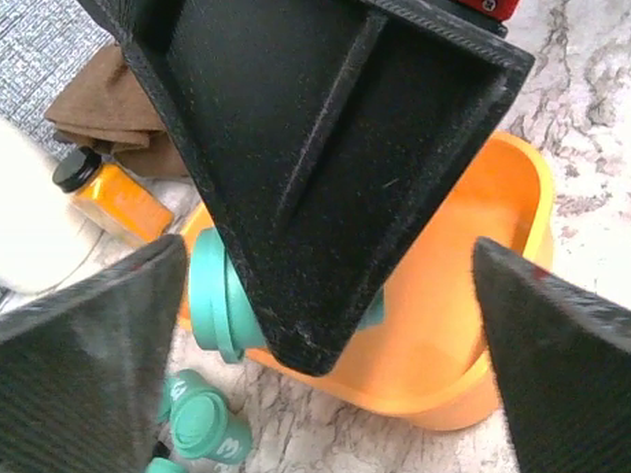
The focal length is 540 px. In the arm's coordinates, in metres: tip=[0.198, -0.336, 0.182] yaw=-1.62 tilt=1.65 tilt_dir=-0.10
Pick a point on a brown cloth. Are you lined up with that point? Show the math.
Brown cloth: pixel (103, 111)
Where the gripper would land if lowered straight down: (445, 399)
Error right in the picture ≈ -0.218 m
Error up in the picture ≈ 0.247 m
Picture right, in the arm's axes = (cos(yaw), sin(yaw)) = (cos(-1.62), sin(-1.62)) = (-0.049, -0.999)
Picture up, in the arm's axes = (-sin(yaw), cos(yaw)) = (0.999, -0.049)
Move = error right × picture right + error up × picture up = -0.218 × (-0.049, -0.999) + 0.247 × (0.999, -0.049) = (0.257, 0.206) m
New position = tip + move = (0.198, -0.336) + (0.257, 0.206) = (0.455, -0.130) m
Length of the move = √(0.257² + 0.206²) = 0.329 m
Lined up (within 0.02 m)? 0.329 ≥ 0.02, so no
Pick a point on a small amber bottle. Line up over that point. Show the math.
Small amber bottle: pixel (109, 195)
Where the gripper would land if lowered straight down: (445, 399)
Error right in the picture ≈ -0.264 m
Error up in the picture ≈ 0.227 m
Picture right, in the arm's axes = (cos(yaw), sin(yaw)) = (cos(-1.62), sin(-1.62)) = (-0.049, -0.999)
Picture up, in the arm's axes = (-sin(yaw), cos(yaw)) = (0.999, -0.049)
Move = error right × picture right + error up × picture up = -0.264 × (-0.049, -0.999) + 0.227 × (0.999, -0.049) = (0.240, 0.253) m
New position = tip + move = (0.198, -0.336) + (0.240, 0.253) = (0.438, -0.083) m
Length of the move = √(0.240² + 0.253²) = 0.349 m
Lined up to begin with (within 0.02 m)? 0.349 ≥ 0.02, so no
